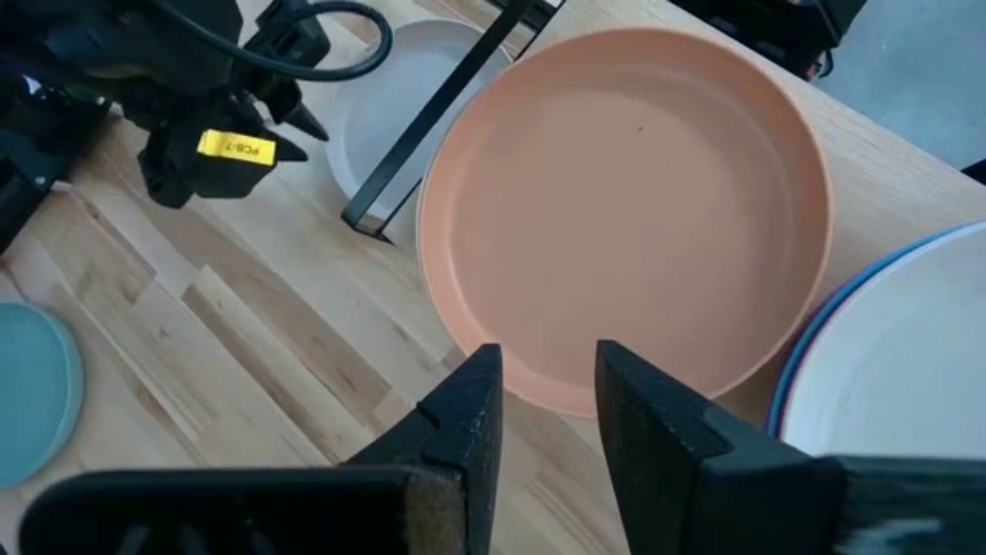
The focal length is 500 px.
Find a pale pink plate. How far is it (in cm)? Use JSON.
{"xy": [624, 202], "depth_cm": 25.8}
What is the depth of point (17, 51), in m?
0.246
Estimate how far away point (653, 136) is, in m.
0.252
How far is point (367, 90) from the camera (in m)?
0.471
